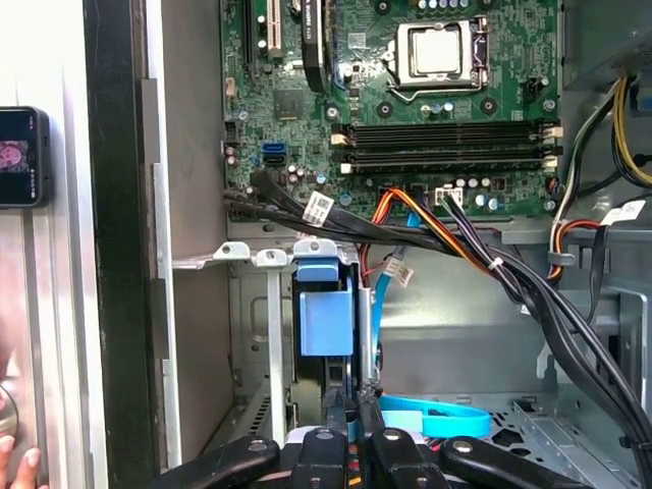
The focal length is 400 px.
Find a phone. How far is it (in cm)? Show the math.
Pixel: (23, 124)
Endpoints: (25, 107), (25, 207)
Size in pixels = 207 - 107 = 100 px
Actual size ≈ 7.8 cm
Distance = focal length · actual size / size in pixels = 400 · 7.8 / 100 = 31.2 cm
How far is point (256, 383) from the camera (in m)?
0.32
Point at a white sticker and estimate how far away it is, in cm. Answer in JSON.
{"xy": [320, 204], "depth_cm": 22.9}
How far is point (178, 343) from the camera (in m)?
0.21
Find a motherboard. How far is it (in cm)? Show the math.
Pixel: (359, 99)
Endpoints: (224, 109), (557, 109)
Size in pixels = 557 - 224 = 333 px
Actual size ≈ 24.4 cm
Distance = focal length · actual size / size in pixels = 400 · 24.4 / 333 = 29.3 cm
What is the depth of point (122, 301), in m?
0.15
